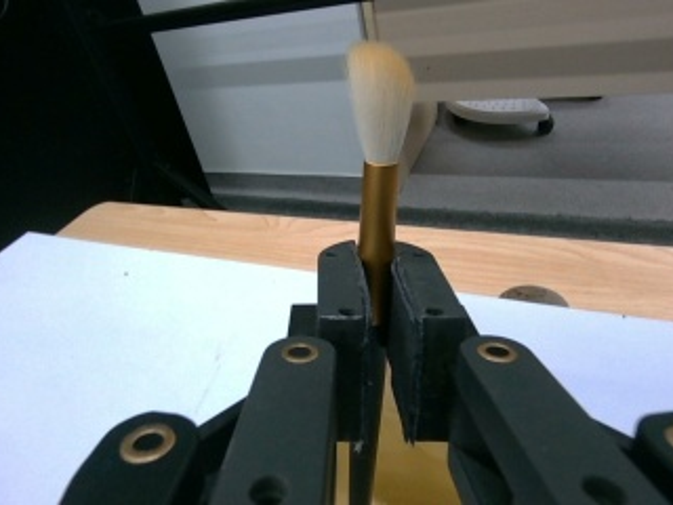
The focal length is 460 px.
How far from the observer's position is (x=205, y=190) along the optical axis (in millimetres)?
1548

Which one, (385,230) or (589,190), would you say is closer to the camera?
(385,230)

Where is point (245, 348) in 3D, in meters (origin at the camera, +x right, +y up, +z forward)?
(-0.064, -0.067, 0.321)

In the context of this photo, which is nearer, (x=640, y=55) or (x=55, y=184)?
(x=640, y=55)

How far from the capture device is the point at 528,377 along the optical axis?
0.065m

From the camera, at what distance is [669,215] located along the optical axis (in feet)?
4.010

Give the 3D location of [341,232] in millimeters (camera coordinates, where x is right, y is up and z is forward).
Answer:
(5, 19, 437)

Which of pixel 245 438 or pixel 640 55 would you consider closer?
pixel 245 438

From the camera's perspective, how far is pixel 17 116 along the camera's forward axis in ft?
4.097

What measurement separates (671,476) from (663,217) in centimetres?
144.6

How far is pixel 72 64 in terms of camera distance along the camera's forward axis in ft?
4.364

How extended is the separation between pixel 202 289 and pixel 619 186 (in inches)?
54.48

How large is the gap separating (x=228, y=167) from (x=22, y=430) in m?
1.501

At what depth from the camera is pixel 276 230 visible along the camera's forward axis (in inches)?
18.16

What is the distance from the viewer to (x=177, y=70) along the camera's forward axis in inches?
60.34

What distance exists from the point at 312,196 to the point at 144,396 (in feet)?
4.483

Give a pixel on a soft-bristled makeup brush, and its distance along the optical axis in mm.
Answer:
[377,158], 92 mm

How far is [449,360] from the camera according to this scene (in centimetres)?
7.9
